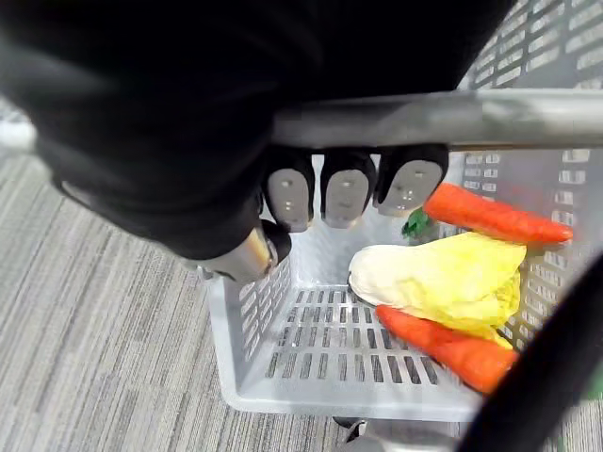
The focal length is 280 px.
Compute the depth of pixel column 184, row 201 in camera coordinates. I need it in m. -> 0.062 m.
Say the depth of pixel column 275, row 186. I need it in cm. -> 8.8 cm.
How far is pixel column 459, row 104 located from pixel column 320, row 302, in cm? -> 29.5 cm.
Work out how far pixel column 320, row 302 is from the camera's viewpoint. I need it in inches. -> 13.5 in.
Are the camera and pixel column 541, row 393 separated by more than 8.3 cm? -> Yep.
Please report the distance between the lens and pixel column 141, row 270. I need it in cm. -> 77.7 cm.
